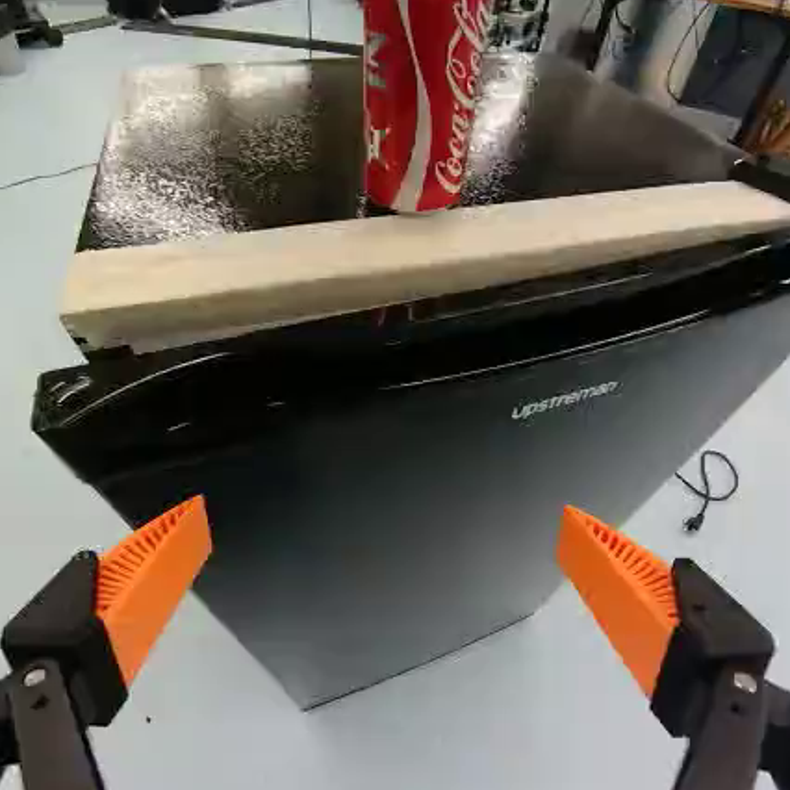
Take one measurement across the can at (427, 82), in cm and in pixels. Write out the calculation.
True size ≈ 5.4 cm
Endpoints: (364, 82), (477, 82)
Size in pixels = 477 − 364 = 113 px
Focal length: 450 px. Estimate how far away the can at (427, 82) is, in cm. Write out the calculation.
Depth = focal length × true size ÷ size in pixels = 450 × 5.4 ÷ 113 = 21.5 cm
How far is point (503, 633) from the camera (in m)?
0.883
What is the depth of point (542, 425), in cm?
29.5
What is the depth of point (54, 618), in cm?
11.5
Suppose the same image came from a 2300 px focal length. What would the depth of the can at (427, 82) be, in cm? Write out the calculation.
Depth = focal length × true size ÷ size in pixels = 2300 × 5.4 ÷ 113 = 109.9 cm
